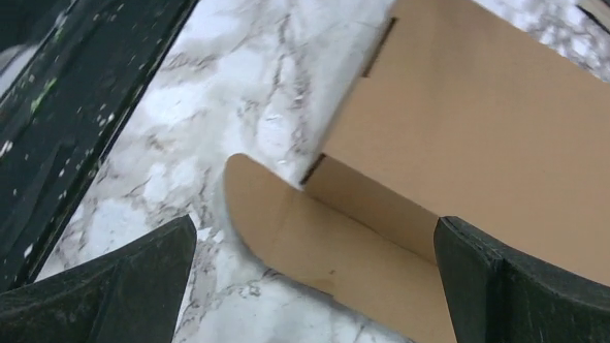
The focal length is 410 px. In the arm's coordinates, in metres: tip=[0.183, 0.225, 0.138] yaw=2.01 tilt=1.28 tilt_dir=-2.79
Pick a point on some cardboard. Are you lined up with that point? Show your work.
Cardboard: pixel (467, 121)
Spot straight below the gripper: (265, 274)
Offset right in the image ~ 0.119 m
Offset up in the image ~ 0.092 m
Image right, in the arm's axes = (cos(yaw), sin(yaw)) = (cos(2.01), sin(2.01)) = (-0.425, 0.905)
Image up, in the arm's axes = (-sin(yaw), cos(yaw)) = (-0.905, -0.425)
Move = offset right * image right + offset up * image up = 0.119 * (-0.425, 0.905) + 0.092 * (-0.905, -0.425) = (-0.134, 0.069) m
Target = tip + move = (0.183, 0.225) + (-0.134, 0.069) = (0.049, 0.294) m
Distance to move = sqrt((-0.134)**2 + 0.069**2) = 0.151 m
Lined up (within 0.02 m)? 0.151 >= 0.02, so no
